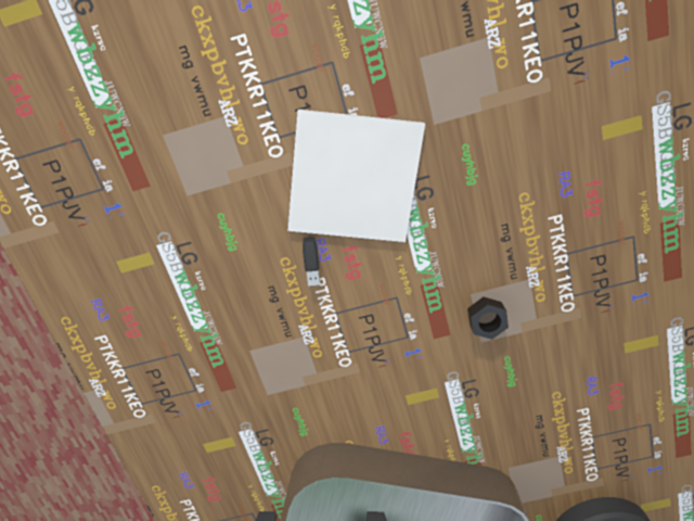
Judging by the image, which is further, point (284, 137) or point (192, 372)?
point (192, 372)

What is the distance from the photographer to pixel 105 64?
1.199 ft

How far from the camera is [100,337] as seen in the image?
1.455 feet

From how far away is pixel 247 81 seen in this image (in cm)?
37.3

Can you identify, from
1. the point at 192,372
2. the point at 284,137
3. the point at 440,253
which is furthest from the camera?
the point at 192,372

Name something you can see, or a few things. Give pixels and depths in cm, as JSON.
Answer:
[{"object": "tile", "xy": [354, 175], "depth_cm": 39.5}, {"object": "plug", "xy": [311, 259], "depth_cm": 41.1}, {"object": "nut", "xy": [493, 325], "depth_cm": 44.3}]

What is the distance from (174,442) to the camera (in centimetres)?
48.6

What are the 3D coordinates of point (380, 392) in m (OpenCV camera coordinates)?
(0.026, 0.104, 0.472)

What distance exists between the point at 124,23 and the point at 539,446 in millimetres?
443

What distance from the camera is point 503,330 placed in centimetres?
43.7

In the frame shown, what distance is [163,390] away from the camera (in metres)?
0.465

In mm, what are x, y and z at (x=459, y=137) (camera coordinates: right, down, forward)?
(74, -81, 392)

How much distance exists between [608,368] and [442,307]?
0.474 ft

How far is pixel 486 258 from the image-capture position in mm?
428

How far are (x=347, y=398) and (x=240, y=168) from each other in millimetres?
202

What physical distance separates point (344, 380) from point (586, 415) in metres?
0.200

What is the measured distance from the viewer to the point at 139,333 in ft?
1.455
